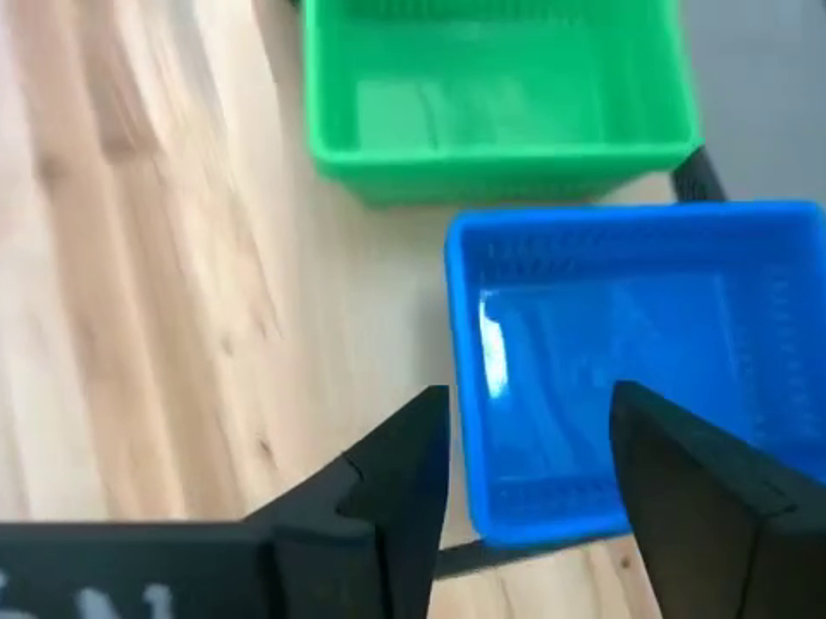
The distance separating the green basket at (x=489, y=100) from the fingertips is 36.0 centimeters.
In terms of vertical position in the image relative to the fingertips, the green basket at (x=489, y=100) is further up.
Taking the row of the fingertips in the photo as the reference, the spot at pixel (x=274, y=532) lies below it.
